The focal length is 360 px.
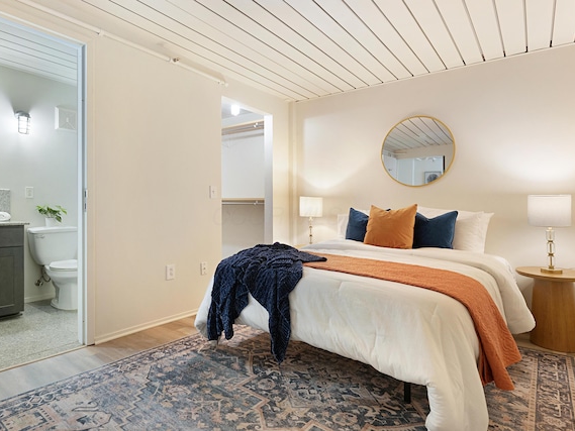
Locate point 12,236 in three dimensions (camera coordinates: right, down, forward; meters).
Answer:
(-2.42, 0.19, 3.06)

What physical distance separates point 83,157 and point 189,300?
1538 millimetres

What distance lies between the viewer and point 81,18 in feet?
7.89

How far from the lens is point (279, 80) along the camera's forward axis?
3.72 metres

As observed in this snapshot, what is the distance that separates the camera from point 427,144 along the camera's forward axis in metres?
3.57

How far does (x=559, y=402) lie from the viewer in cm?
187

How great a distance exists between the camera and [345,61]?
3.21m

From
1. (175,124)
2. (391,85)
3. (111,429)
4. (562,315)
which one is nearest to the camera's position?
(111,429)

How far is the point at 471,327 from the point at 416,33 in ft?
7.08

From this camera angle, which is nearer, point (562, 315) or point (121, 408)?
point (121, 408)

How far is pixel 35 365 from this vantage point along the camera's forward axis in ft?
7.07

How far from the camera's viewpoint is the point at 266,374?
209cm

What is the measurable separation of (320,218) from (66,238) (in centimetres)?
276

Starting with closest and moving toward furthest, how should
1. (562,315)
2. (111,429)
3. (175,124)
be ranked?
1. (111,429)
2. (562,315)
3. (175,124)

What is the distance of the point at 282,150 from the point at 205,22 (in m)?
2.04

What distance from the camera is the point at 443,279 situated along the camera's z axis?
1.92m

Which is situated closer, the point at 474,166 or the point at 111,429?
the point at 111,429

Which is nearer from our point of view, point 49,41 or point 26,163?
point 49,41

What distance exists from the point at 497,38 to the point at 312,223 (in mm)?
2507

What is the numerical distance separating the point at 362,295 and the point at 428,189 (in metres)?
2.15

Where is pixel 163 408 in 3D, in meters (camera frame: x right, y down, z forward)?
(-0.61, 0.95, 1.73)

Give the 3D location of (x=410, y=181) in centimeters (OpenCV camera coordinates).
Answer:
(125, -35, 366)

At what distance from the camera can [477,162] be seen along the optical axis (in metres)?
3.30
